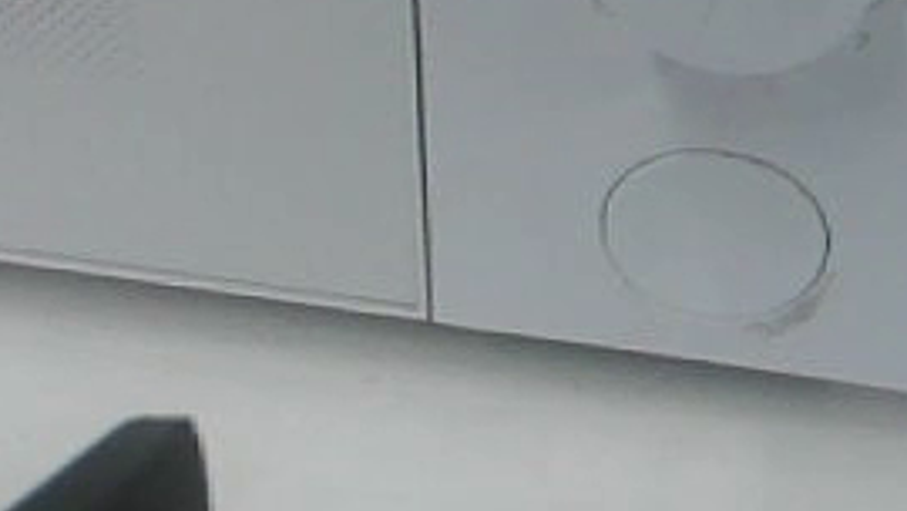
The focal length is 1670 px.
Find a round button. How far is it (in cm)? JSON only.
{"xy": [717, 233], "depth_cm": 26.1}
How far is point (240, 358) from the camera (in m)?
0.296
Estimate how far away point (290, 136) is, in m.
0.263
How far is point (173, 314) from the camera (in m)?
0.303
